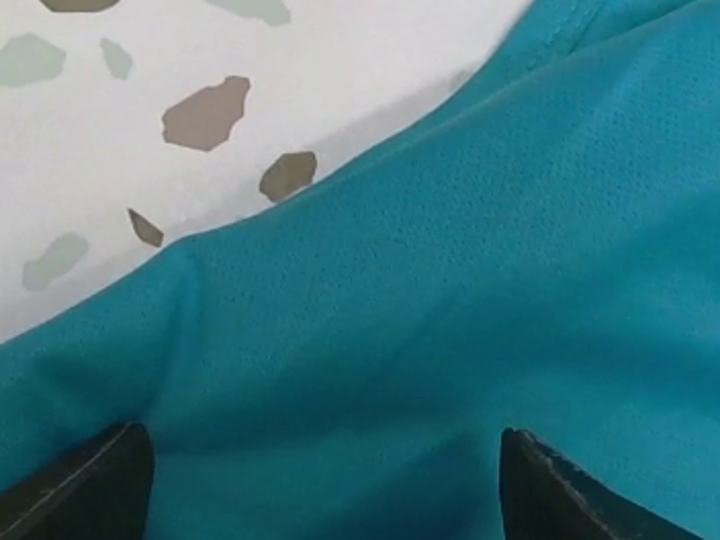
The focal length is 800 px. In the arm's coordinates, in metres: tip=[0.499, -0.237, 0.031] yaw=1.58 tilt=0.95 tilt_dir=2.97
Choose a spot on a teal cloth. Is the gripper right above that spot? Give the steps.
Teal cloth: pixel (692, 244)
Where the gripper would land: (323, 445)
Gap right in the image ≈ 0.070 m
Gap up in the image ≈ 0.039 m
Image right, in the arm's axes = (cos(yaw), sin(yaw)) = (cos(1.58), sin(1.58)) = (-0.009, 1.000)
Image up, in the arm's axes = (-sin(yaw), cos(yaw)) = (-1.000, -0.009)
Move = gap right * image right + gap up * image up = 0.070 * (-0.009, 1.000) + 0.039 * (-1.000, -0.009) = (-0.040, 0.070) m
New position = tip + move = (0.499, -0.237) + (-0.040, 0.070) = (0.459, -0.167) m
Length of the move = sqrt((-0.040)^2 + 0.070^2) = 0.081 m
Lined up (within 0.02 m)? 0.081 >= 0.02, so no
